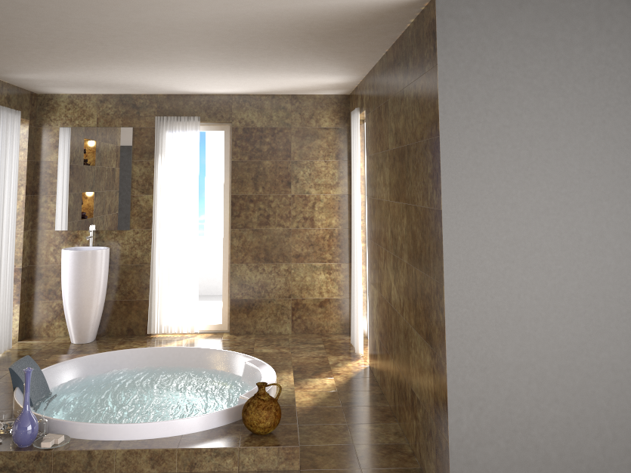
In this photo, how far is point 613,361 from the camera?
10.9ft

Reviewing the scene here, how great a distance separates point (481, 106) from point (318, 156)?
3.86 metres

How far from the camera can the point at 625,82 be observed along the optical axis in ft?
10.6

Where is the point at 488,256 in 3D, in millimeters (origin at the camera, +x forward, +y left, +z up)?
(3253, -831, -87)

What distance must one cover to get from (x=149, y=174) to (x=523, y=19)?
15.3 ft

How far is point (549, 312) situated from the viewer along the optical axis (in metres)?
3.29

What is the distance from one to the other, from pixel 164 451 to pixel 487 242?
6.85ft

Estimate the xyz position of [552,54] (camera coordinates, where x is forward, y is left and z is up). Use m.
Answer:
(3.19, -1.19, 0.90)

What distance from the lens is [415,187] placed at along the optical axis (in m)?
3.80

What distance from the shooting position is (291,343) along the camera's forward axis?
6713 millimetres

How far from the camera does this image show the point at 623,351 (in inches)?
131

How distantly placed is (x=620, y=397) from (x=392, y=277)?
1657 millimetres

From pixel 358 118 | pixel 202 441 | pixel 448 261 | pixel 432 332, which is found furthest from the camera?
pixel 358 118

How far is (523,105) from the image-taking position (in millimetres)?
3205

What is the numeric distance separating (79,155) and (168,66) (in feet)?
7.18

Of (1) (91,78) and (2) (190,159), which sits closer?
(1) (91,78)

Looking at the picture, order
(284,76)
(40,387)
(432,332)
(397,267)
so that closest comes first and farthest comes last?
(432,332), (397,267), (40,387), (284,76)

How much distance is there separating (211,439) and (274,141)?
3.62 m

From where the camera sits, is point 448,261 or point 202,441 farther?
point 202,441

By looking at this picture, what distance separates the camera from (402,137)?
4120 millimetres

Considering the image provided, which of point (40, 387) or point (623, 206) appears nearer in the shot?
point (623, 206)

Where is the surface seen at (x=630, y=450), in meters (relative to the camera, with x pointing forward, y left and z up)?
(3.37, -1.47, -0.97)

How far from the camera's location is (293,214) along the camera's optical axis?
23.0 ft
